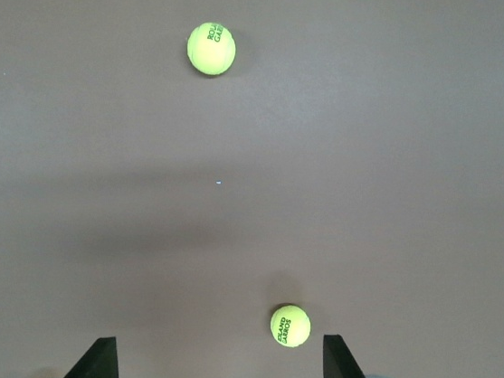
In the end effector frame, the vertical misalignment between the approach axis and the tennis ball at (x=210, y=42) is 10.0 inches up.
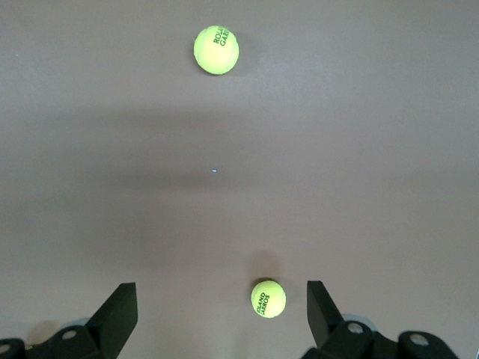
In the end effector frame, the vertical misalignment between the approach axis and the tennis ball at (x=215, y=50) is 8.6 inches up.
